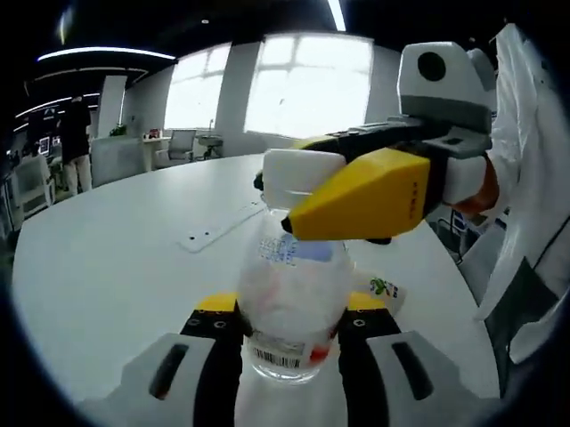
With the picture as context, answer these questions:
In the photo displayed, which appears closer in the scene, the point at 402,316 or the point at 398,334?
the point at 398,334

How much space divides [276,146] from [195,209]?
2.384 metres

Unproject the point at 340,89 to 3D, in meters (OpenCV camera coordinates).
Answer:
(0.674, -1.648, 2.077)

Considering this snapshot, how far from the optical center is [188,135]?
2480 mm

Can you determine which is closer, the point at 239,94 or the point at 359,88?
the point at 359,88

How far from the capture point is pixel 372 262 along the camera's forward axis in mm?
339

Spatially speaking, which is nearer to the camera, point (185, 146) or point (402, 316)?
point (402, 316)

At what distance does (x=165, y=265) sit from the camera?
0.235 metres

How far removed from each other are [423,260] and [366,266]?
0.187 meters

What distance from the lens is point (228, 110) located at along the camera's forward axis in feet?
8.716

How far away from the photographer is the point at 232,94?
254.4 centimetres

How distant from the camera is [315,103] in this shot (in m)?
2.259

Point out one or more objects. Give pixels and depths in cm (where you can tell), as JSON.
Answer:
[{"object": "round white table", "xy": [107, 258]}, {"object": "clear plastic bottle", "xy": [289, 298]}, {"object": "white power strip", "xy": [218, 233], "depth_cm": 35.0}]

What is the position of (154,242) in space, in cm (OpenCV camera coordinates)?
(-24.9, 5.6, 27.4)

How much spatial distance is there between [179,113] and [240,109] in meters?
1.682

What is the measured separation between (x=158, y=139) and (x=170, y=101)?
1.389 metres

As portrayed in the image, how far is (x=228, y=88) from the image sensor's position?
2.530 metres

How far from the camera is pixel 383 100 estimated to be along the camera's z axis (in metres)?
1.902
